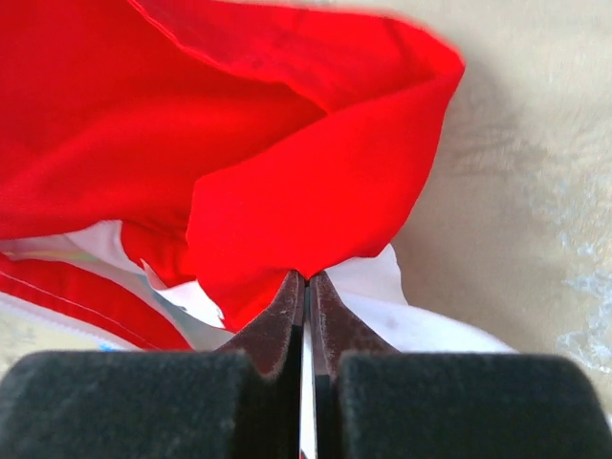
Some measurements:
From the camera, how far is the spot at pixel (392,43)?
about 23.6 cm
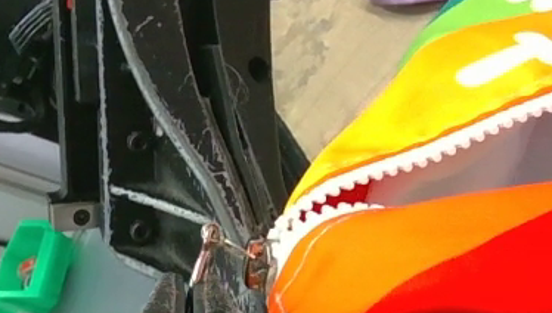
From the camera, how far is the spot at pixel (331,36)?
about 51.2 cm
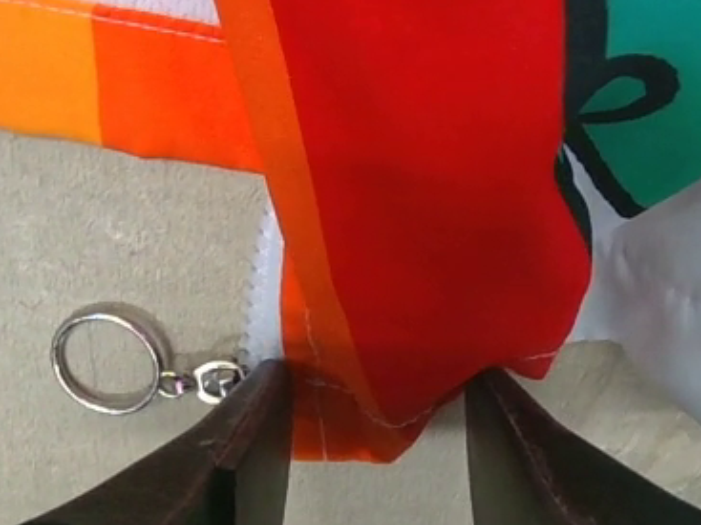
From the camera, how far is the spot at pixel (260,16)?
about 9.5 cm
